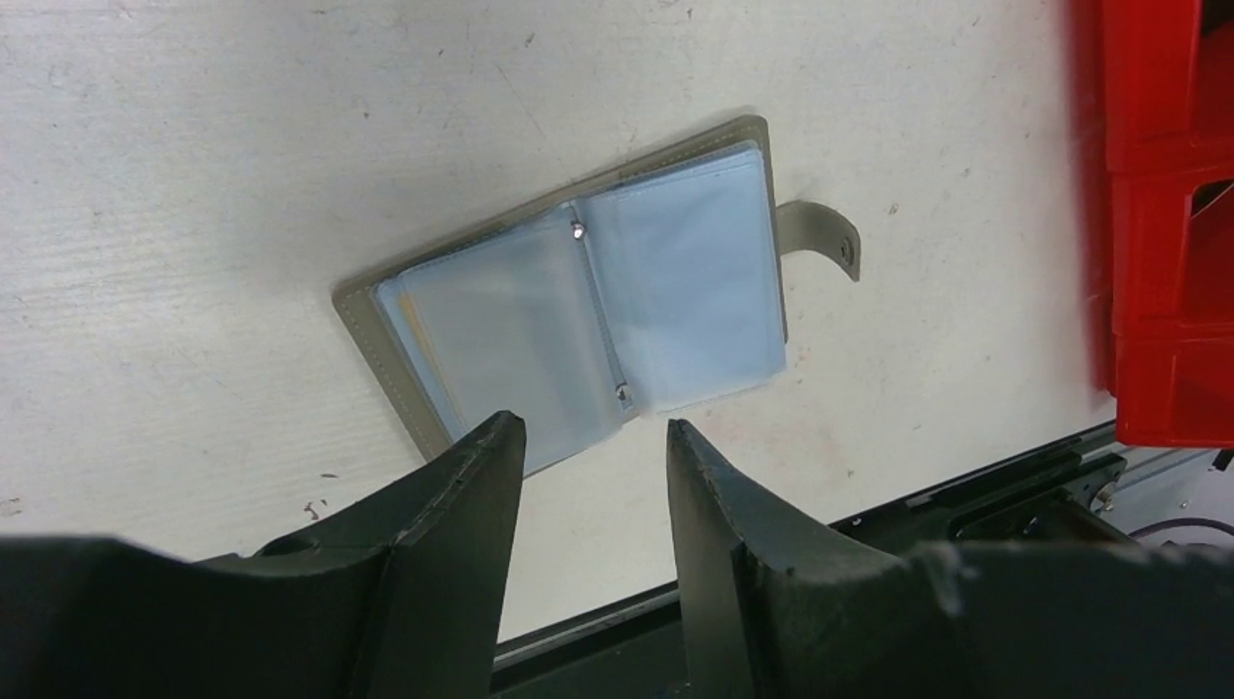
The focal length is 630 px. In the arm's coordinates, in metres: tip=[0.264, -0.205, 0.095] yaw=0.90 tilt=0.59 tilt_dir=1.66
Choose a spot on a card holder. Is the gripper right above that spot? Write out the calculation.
Card holder: at (588, 316)
Going straight down, the gripper lands at: (496, 302)
Gap right in the picture ≈ 0.035 m
Gap up in the picture ≈ -0.013 m
Picture right, in the arm's axes = (cos(yaw), sin(yaw)) = (cos(0.90), sin(0.90)) = (0.622, 0.783)
Picture up, in the arm's axes = (-sin(yaw), cos(yaw)) = (-0.783, 0.622)
Move = gap right × picture right + gap up × picture up = 0.035 × (0.622, 0.783) + (-0.013) × (-0.783, 0.622) = (0.032, 0.019) m
Target = tip + move = (0.264, -0.205) + (0.032, 0.019) = (0.296, -0.186) m
Length of the move = √(0.032² + 0.019²) = 0.037 m
Lined up (within 0.02 m)? 0.037 ≥ 0.02, so no
